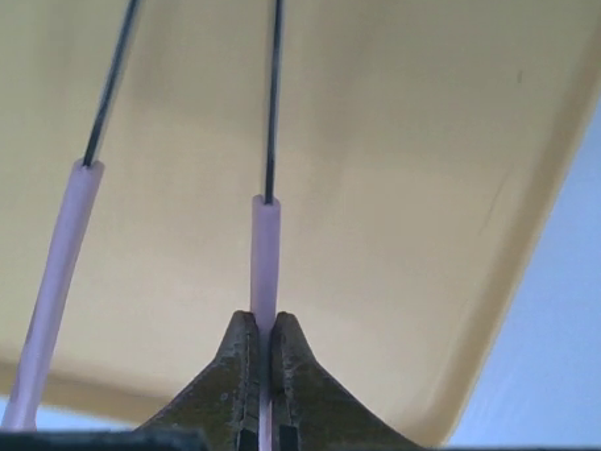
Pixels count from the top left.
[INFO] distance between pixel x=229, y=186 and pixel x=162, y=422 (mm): 133
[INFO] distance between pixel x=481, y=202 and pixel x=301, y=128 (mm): 69
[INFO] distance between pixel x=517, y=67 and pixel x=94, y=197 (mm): 151
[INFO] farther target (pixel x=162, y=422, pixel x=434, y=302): pixel x=434, y=302
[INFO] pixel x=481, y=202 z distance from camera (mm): 205
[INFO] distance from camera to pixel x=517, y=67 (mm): 190
